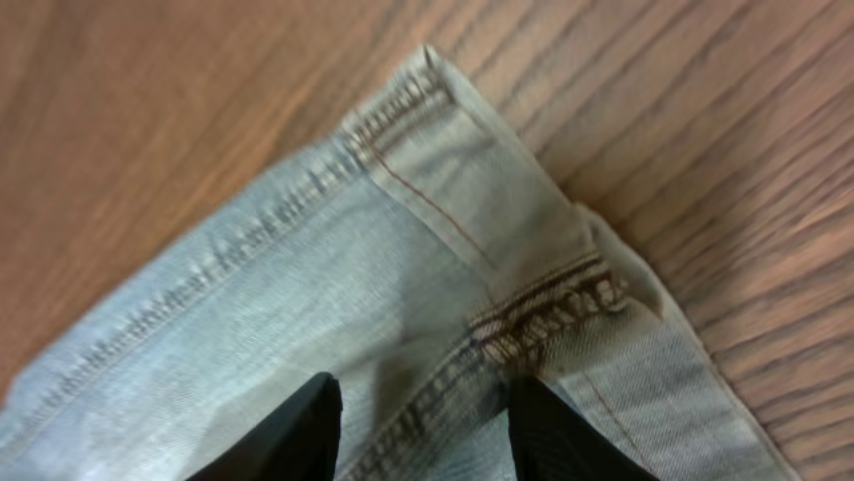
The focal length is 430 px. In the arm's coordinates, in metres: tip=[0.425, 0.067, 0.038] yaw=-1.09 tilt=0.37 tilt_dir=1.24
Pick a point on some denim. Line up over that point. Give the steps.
Denim: pixel (402, 267)
Where the gripper would land: (460, 324)
Error right in the picture ≈ -0.019 m
Error up in the picture ≈ 0.017 m
Picture right, in the arm's axes = (cos(yaw), sin(yaw)) = (cos(-1.09), sin(-1.09)) = (0.462, -0.887)
Picture up, in the arm's axes = (-sin(yaw), cos(yaw)) = (0.887, 0.462)
Move = error right × picture right + error up × picture up = -0.019 × (0.462, -0.887) + 0.017 × (0.887, 0.462) = (0.006, 0.025) m
New position = tip + move = (0.425, 0.067) + (0.006, 0.025) = (0.431, 0.092) m
Distance to move = √(0.006² + 0.025²) = 0.026 m
Lined up before moving (within 0.02 m)? 0.026 ≥ 0.02, so no
